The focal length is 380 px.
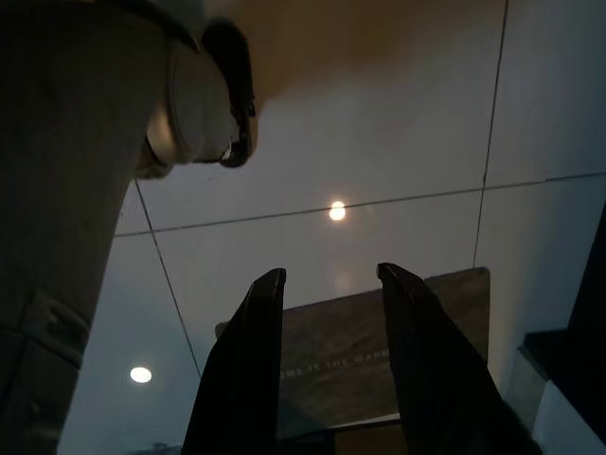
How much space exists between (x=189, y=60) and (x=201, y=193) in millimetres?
394

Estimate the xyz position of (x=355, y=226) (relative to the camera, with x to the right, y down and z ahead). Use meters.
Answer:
(0.086, 0.006, 0.623)

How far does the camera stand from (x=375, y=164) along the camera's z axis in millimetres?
578

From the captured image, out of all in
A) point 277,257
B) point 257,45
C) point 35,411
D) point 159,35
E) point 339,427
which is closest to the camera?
point 35,411

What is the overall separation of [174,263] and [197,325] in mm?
133

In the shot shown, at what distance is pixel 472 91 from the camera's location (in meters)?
0.535

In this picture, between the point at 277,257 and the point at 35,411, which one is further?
the point at 277,257

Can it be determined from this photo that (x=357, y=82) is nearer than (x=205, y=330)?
Yes

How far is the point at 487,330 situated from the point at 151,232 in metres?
0.629

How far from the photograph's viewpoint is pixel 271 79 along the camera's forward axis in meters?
0.514

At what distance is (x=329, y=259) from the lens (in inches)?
25.49

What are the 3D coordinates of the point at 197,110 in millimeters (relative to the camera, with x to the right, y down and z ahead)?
(-59, -63, 217)

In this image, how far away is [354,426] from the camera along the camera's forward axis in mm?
834

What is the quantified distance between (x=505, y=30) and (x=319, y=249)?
0.404m

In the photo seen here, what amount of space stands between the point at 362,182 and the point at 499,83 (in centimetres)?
23.2

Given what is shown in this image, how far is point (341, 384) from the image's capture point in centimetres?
77.5

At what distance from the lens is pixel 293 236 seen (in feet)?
2.054

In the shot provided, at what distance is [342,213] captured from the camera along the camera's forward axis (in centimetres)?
61.3

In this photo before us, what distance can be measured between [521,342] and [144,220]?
0.726m

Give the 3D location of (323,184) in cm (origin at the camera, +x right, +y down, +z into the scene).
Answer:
(3.2, -5.8, 59.0)

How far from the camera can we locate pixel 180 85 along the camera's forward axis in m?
0.190

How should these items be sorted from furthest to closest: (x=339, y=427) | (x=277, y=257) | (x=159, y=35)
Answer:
(x=339, y=427) > (x=277, y=257) > (x=159, y=35)

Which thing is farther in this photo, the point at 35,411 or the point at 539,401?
the point at 539,401
